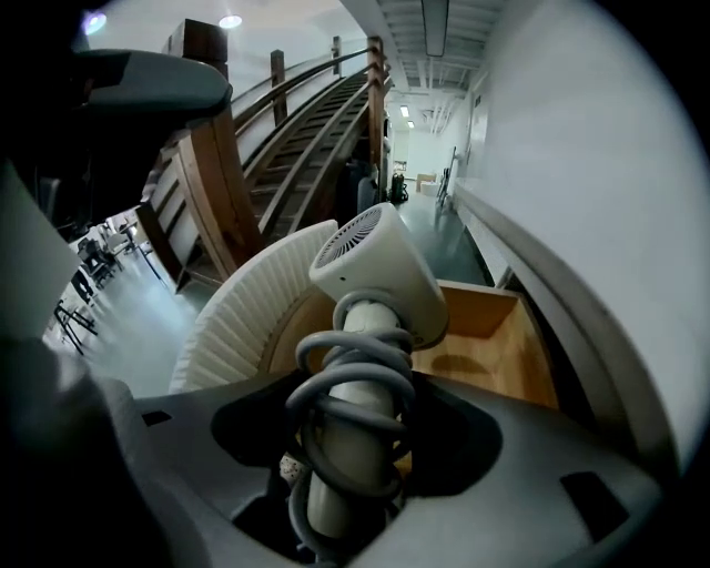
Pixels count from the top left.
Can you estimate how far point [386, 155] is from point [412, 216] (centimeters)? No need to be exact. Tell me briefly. The estimated distance from point [386, 155] to point [412, 216] is 100cm.
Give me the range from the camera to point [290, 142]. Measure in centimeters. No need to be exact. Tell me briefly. Measured from the camera, point [290, 142] is 148cm away.
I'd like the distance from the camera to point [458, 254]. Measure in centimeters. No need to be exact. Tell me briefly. From the viewpoint of this photo, point [458, 254] is 146cm away.
